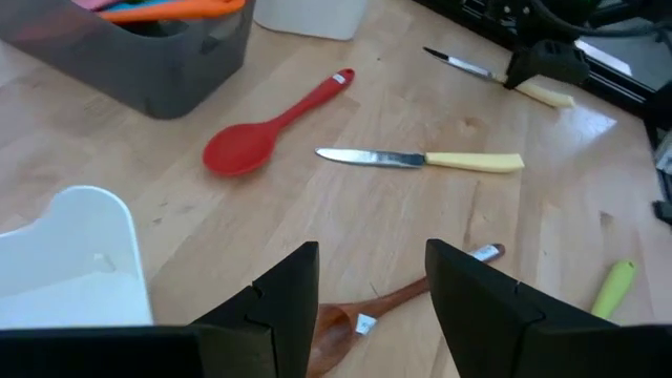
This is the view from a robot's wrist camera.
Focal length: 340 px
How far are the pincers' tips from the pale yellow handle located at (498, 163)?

About 11.2 inches.

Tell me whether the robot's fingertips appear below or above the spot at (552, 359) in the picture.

Above.

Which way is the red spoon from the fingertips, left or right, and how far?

3.4 inches left.

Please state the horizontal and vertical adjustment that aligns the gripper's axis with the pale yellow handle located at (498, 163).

5.9 inches right, then 1.3 inches down.

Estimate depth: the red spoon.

About 10.3 inches.

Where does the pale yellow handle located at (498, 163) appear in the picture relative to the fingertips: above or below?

Above.

